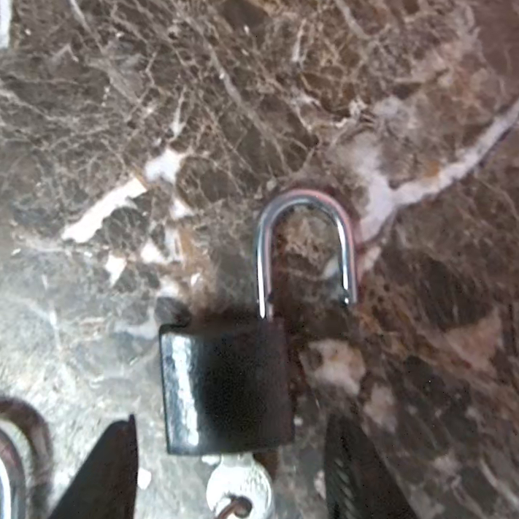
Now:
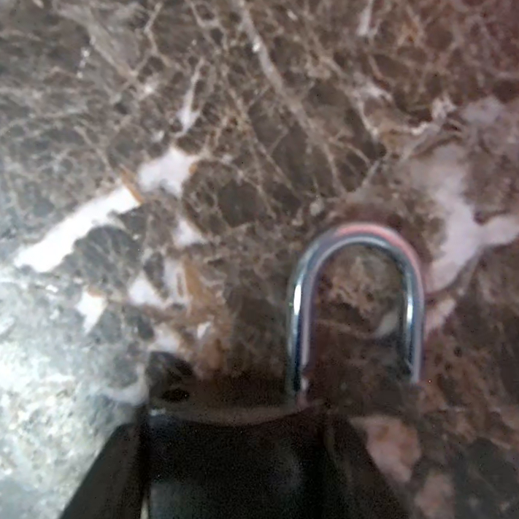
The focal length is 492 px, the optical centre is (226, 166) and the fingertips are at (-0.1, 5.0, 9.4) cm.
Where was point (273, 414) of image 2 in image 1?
[249, 329]
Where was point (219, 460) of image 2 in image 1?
[213, 361]
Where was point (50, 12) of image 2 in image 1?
[83, 65]
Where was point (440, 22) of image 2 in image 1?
[349, 48]
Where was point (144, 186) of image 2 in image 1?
[149, 177]
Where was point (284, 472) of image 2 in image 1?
[262, 369]
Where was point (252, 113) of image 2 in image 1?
[221, 121]
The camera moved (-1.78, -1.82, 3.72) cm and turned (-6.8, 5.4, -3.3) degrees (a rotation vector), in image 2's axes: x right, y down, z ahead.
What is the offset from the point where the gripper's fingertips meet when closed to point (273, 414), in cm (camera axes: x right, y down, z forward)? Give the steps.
Same point in image 1: (249, 329)
Lens distortion: small
Corrected for the turn = (249, 329) rotated by (6.8, -5.4, 3.3) degrees = (195, 266)
Shift in y = 266 − 414 = -148 px
Pixels from centre = 266 − 166 = 100 px
Depth = (focal length × move down − pixels from centre × move ahead) ÷ shift = (492 × (-1.82) − 100 × 3.72) ÷ (-148) = (-895.44 − 372) ÷ (-148) = -1267.44 ÷ (-148) = 8.6 cm
Right of the camera ≈ 0.8 cm
Down from the camera ≈ 4.0 cm
Offset = (right, down, depth) − fingertips = (0.8, 4.0, 8.6) − (-0.1, 5.0, 9.4) = (0.9, -1.0, -0.8) cm
Between the fingers? maybe
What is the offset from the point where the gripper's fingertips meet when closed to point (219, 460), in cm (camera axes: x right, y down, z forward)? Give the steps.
Same point in image 1: (213, 361)
Lens distortion: small
Corrected for the turn = (213, 361) rotated by (6.8, -5.4, 3.3) degrees = (158, 295)
Shift in y = 295 − 460 = -165 px
Pixels from centre = 295 − 166 = 129 px
Depth = (focal length × move down − pixels from centre × move ahead) ÷ shift = (492 × (-1.82) − 129 × 3.72) ÷ (-165) = (-895.44 − 479.88) ÷ (-165) = -1375.32 ÷ (-165) = 8.3 cm
Right of the camera ≈ -0.1 cm
Down from the camera ≈ 4.7 cm
Offset = (right, down, depth) − fingertips = (-0.1, 4.7, 8.3) − (-0.1, 5.0, 9.4) = (0.0, -0.3, -1.1) cm
Between the fingers? yes
